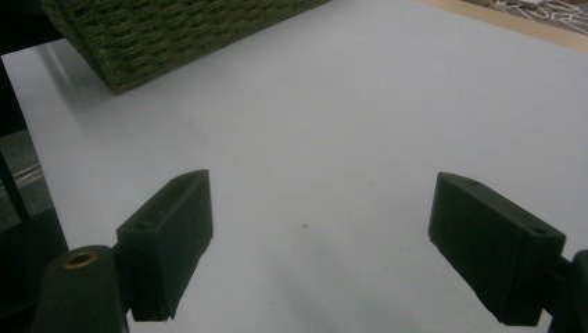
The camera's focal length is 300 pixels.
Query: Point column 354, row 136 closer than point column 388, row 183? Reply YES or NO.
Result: NO
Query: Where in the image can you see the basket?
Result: column 174, row 35
